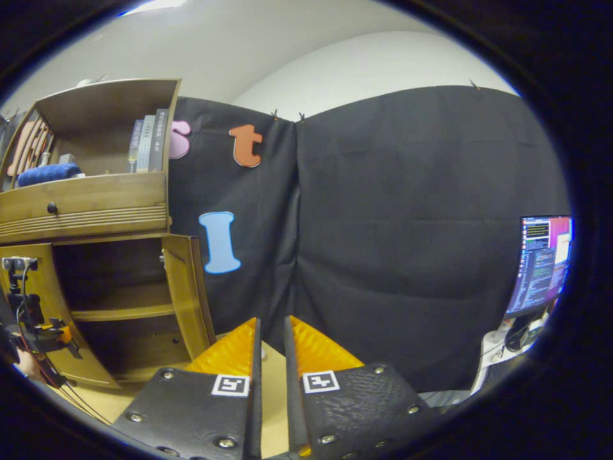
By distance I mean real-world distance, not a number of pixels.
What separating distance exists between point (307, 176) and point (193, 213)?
609 millimetres

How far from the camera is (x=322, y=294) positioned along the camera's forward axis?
3.053 feet

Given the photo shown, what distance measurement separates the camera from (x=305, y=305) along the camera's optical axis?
1.011 metres

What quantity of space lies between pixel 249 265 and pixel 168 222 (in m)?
0.575

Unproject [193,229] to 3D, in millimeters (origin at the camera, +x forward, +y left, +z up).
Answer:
(761, 464, 3)

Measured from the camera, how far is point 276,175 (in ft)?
3.455

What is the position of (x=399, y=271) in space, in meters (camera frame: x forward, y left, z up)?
(0.727, -0.364, -0.173)

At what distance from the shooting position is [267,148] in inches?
42.54

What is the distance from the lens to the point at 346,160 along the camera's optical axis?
2.976 ft

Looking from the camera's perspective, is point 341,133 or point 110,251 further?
point 341,133

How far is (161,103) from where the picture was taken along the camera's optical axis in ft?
1.502

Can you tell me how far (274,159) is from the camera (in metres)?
1.080

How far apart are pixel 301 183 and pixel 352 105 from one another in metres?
0.574

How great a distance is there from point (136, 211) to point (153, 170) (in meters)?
0.180

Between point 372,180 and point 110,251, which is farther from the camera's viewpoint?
point 372,180

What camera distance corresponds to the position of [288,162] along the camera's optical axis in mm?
1106

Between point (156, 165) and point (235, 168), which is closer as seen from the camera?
point (156, 165)
